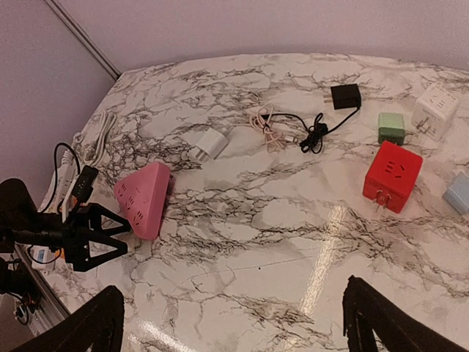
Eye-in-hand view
(1) To push the white plug toward the green cube at pixel (391, 126), should I put my hand on the right or left side of the white plug, as seen from the camera?
Solution: left
(2) Which side border of the image, left or right, has less space between it and the black adapter?
Solution: right
(3) To nudge the green cube at pixel (391, 126) with the gripper, which way should the gripper head, left or right, from the camera's view?
Solution: right
(4) If a sensor reports each object's distance from the lens in meters, which reading would be lower, the red cube at pixel (392, 176) or the white plug?
Solution: the red cube
(5) To avoid crossing, the arm entering from the image's right edge should take which object, the white plug or the white cube at pixel (434, 110)?
Solution: the white cube
(6) Using screen coordinates where y increases downward, is the dy needed to move a cursor from the red cube at pixel (392, 176) to the black adapter negative or positive?
Solution: negative
